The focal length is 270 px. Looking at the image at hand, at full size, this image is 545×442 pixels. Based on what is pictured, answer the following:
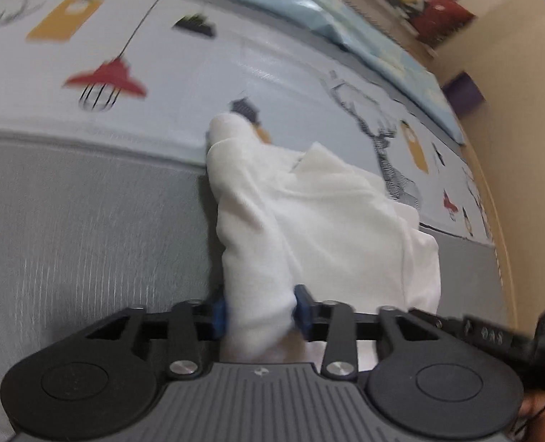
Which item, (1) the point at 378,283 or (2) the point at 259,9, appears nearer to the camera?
(1) the point at 378,283

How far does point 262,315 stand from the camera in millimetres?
126

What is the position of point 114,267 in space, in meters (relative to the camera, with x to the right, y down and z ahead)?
(-0.094, 0.028, 0.140)

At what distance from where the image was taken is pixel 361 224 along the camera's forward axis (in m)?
0.20

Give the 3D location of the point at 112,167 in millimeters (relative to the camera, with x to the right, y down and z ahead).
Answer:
(-110, -37, 159)

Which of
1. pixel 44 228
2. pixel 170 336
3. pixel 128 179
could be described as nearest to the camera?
pixel 170 336

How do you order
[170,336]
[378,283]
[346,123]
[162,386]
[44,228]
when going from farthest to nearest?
[346,123] → [378,283] → [44,228] → [170,336] → [162,386]

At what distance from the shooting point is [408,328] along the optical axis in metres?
0.08

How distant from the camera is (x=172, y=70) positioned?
0.22 meters

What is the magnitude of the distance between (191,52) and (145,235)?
214 mm

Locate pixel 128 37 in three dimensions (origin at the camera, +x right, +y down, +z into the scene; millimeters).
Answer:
(-150, -196, 203)

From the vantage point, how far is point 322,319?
10.4 cm

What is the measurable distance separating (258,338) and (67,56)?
283 mm

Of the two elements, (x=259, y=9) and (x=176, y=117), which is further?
(x=259, y=9)

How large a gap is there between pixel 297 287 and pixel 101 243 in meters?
0.12

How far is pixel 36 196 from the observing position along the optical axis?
0.12 m

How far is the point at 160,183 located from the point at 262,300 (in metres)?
0.11

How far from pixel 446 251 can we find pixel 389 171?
0.19 metres

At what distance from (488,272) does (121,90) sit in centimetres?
86.8

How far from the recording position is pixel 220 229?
154 mm

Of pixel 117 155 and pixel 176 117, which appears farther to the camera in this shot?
pixel 176 117

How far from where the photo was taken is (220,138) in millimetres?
183

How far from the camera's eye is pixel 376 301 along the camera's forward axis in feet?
0.60
